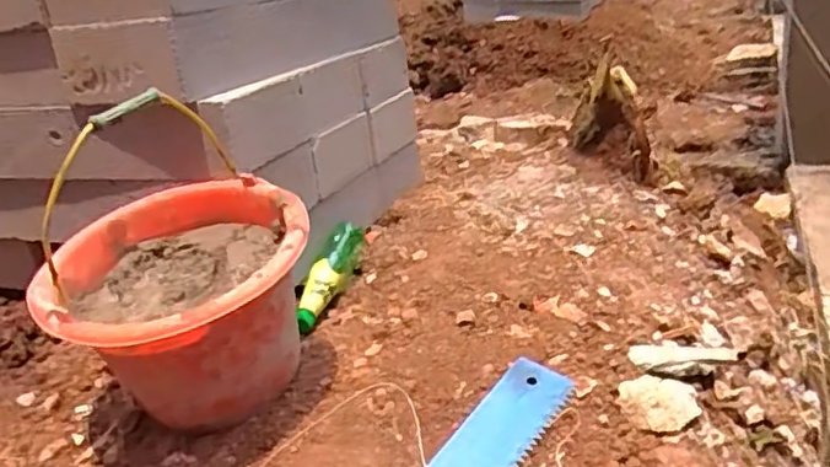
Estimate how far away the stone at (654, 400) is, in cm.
74.5
